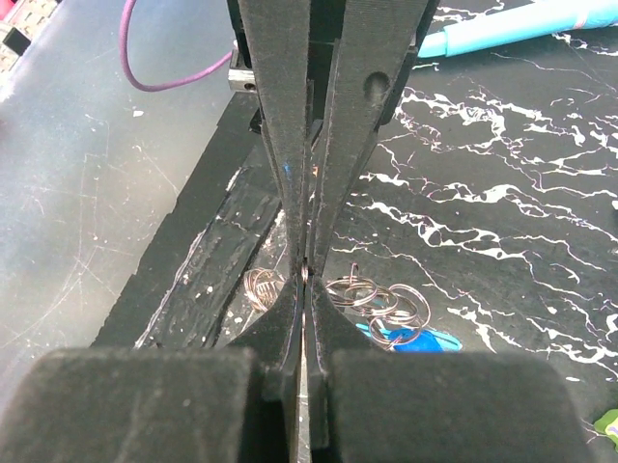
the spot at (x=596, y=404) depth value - 12 in.
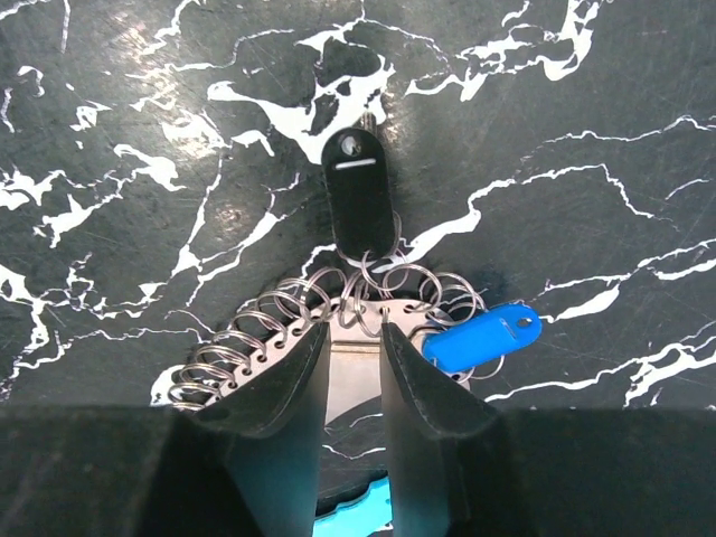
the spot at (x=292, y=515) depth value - 3 in.
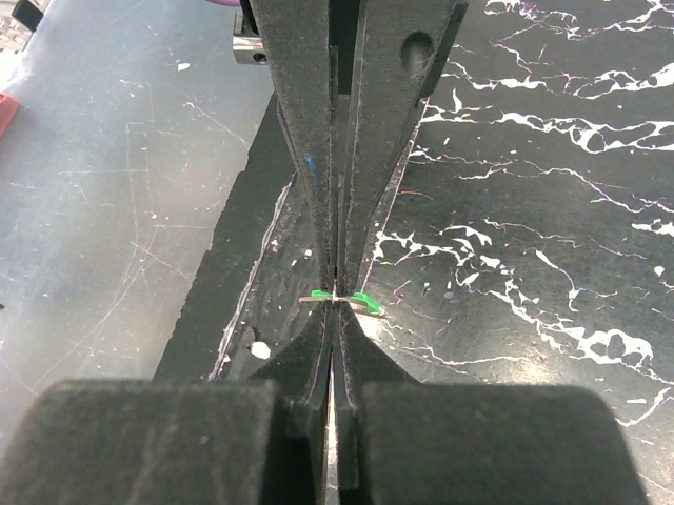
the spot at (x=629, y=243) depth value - 12 in.
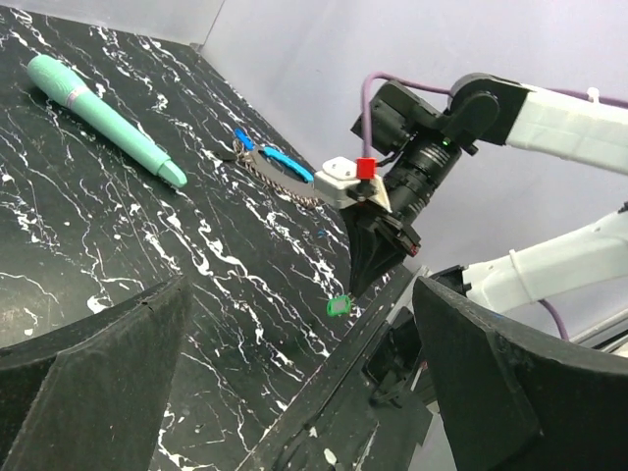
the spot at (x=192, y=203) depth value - 21 in.
